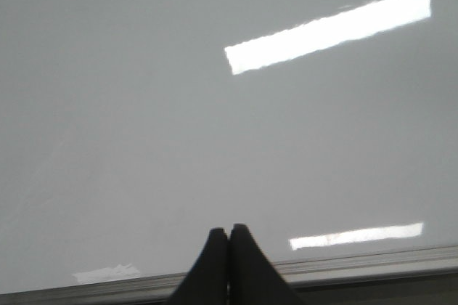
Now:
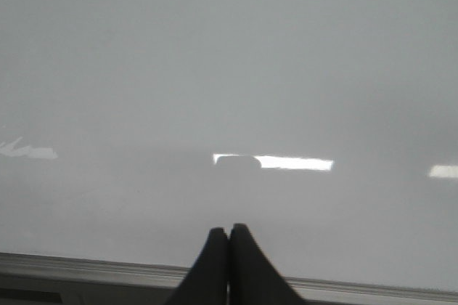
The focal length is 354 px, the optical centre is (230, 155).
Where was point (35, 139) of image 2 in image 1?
[99, 174]
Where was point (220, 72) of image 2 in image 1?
[245, 75]
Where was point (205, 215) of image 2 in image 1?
[259, 206]
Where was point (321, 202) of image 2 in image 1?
[375, 165]
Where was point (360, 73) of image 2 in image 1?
[375, 38]
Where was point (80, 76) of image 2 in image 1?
[130, 112]
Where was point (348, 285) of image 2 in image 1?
[435, 248]
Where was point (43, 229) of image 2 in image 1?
[113, 253]
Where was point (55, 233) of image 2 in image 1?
[124, 255]
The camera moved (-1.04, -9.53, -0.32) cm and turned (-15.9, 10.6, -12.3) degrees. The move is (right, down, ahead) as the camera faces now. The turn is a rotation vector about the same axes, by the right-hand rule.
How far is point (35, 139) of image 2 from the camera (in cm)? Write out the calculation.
In image 1: (99, 174)
Lens distortion: small
Corrected for the turn = (99, 174) rotated by (15.9, -10.6, 12.3) degrees = (22, 31)
Parallax in y = 31 - 139 = -108 px
Pixels from centre = 31 - 155 = -124 px
Depth = (focal length * move down - pixels from centre * move ahead) / parallax = (354 * (-9.53) - (-124) * (-0.32)) / (-108) = (-3373.62 - 39.68) / (-108) = -3413.3 / (-108) = 31.6 cm
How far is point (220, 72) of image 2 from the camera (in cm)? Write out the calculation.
In image 1: (245, 75)
Lens distortion: small
Corrected for the turn = (245, 75) rotated by (15.9, -10.6, 12.3) degrees = (207, -40)
Parallax in y = -40 - 72 = -112 px
Pixels from centre = -40 - 155 = -195 px
Depth = (focal length * move down - pixels from centre * move ahead) / parallax = (354 * (-9.53) - (-195) * (-0.32)) / (-112) = (-3373.62 - 62.4) / (-112) = -3436.02 / (-112) = 30.7 cm
